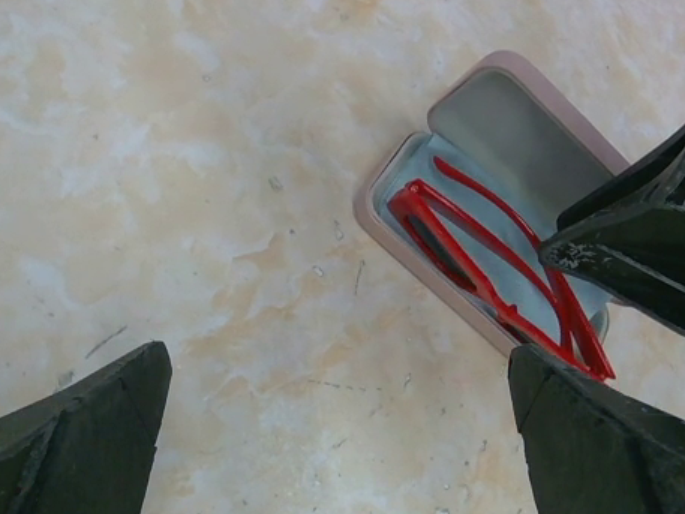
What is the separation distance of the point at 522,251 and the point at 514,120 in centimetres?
6.9

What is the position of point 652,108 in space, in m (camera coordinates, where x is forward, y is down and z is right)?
(0.463, -0.116, 0.243)

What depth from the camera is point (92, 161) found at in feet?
0.818

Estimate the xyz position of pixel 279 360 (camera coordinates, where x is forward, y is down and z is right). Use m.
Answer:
(0.258, 0.046, -0.028)

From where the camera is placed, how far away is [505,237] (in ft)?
1.001

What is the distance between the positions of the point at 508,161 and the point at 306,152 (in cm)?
10.4

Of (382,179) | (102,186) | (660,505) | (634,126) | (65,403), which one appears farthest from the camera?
(634,126)

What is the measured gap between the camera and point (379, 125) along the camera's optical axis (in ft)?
1.081

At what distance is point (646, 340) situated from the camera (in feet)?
1.224

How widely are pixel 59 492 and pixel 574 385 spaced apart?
9.3 cm

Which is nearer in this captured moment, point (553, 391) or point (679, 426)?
point (679, 426)

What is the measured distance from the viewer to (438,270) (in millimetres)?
299

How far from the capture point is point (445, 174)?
0.307 m

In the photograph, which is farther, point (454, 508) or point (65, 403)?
point (454, 508)

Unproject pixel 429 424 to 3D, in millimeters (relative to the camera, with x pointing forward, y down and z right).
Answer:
(282, 82, 42)

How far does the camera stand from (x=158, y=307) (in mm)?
242

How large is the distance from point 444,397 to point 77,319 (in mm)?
174

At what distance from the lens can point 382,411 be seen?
27.3cm

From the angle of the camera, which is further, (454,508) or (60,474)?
(454,508)

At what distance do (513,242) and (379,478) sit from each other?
137mm

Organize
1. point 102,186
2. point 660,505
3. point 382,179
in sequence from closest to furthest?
point 660,505 → point 102,186 → point 382,179

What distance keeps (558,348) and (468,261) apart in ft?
0.214

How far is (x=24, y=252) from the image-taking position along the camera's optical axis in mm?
226
